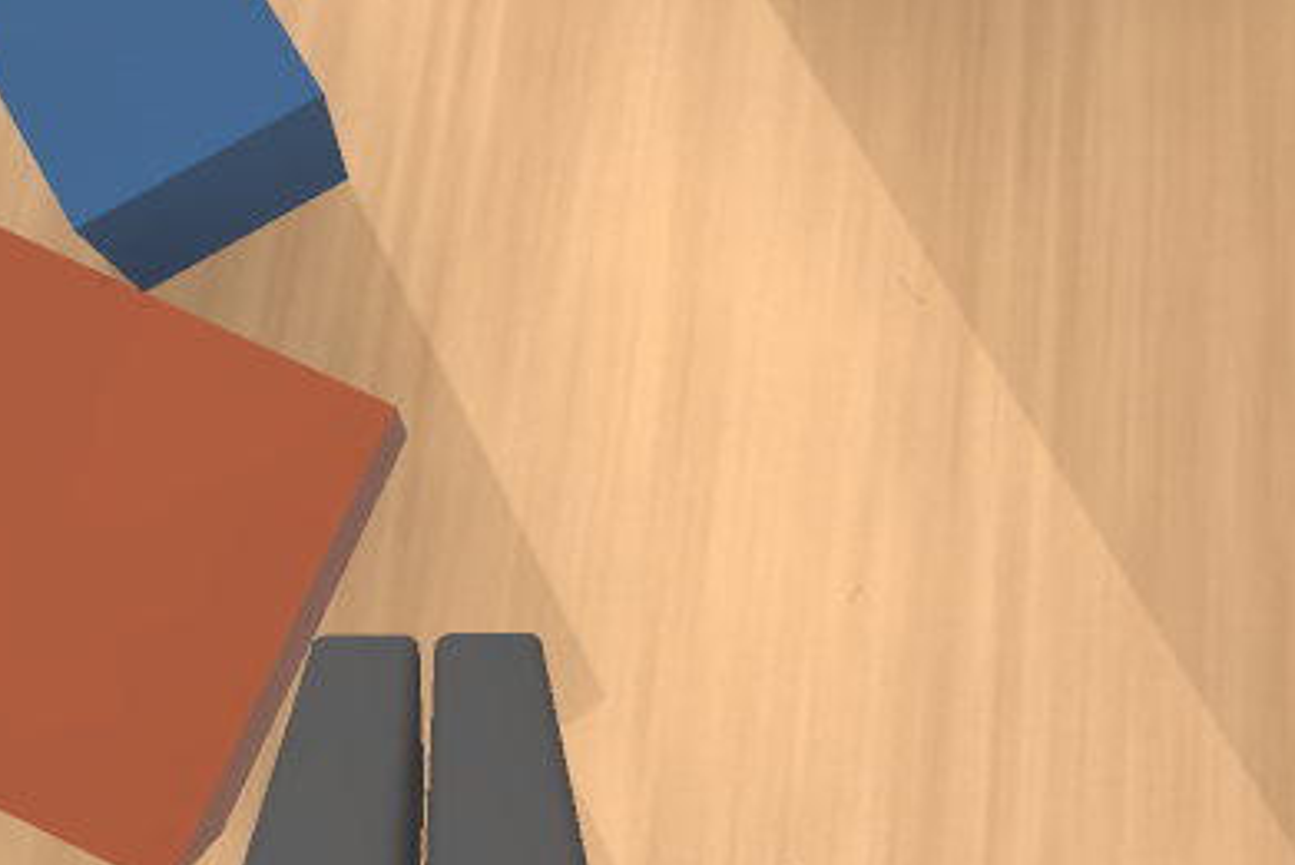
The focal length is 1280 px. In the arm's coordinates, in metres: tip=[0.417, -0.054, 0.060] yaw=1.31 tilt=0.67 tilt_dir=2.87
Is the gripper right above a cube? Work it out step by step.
Cube: at (154, 87)
Going straight down, the gripper lands at: (442, 672)
Offset right in the image ≈ -0.029 m
Offset up in the image ≈ 0.059 m
Image right, in the arm's axes = (cos(yaw), sin(yaw)) = (cos(1.31), sin(1.31)) = (0.258, 0.966)
Image up, in the arm's axes = (-sin(yaw), cos(yaw)) = (-0.966, 0.258)
Move = offset right × image right + offset up × image up = -0.029 × (0.258, 0.966) + 0.059 × (-0.966, 0.258) = (-0.064, -0.013) m
New position = tip + move = (0.417, -0.054) + (-0.064, -0.013) = (0.353, -0.067) m
Length of the move = √((-0.064)² + (-0.013)²) = 0.065 m
Lined up (within 0.02 m)? 0.065 ≥ 0.02, so no
